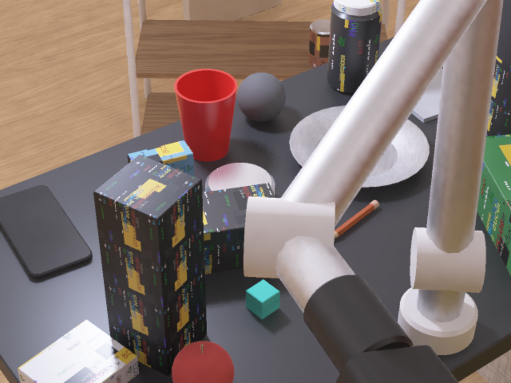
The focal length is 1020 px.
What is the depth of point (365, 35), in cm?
139.7
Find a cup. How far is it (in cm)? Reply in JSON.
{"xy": [206, 116], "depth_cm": 128.0}
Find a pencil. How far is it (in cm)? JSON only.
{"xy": [356, 219], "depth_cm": 123.3}
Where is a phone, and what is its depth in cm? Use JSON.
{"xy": [41, 232], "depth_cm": 120.9}
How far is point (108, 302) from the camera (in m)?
1.034
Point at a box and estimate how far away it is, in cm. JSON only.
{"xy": [152, 259], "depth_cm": 95.2}
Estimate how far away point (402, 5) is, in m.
2.475
